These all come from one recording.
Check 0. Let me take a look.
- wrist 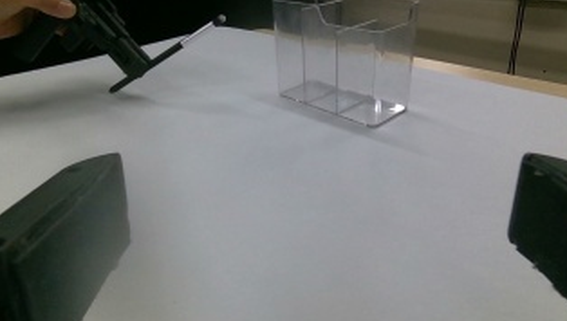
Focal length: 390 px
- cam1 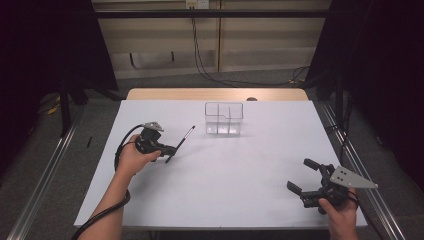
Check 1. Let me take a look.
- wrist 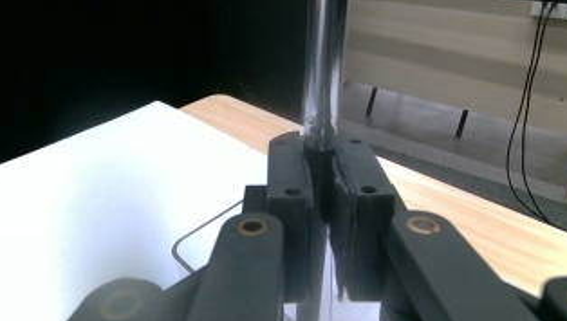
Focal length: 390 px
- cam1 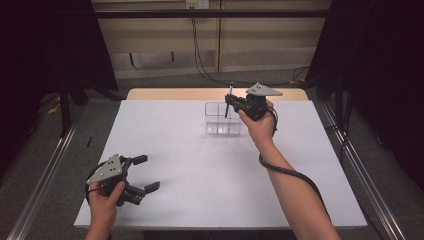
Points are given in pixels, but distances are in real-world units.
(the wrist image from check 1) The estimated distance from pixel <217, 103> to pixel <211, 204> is 25 cm.
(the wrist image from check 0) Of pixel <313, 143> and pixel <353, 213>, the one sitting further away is pixel <313, 143>.
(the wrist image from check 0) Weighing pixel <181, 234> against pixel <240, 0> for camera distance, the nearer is pixel <181, 234>.
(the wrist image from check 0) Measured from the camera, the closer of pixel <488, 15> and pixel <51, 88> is pixel <51, 88>.
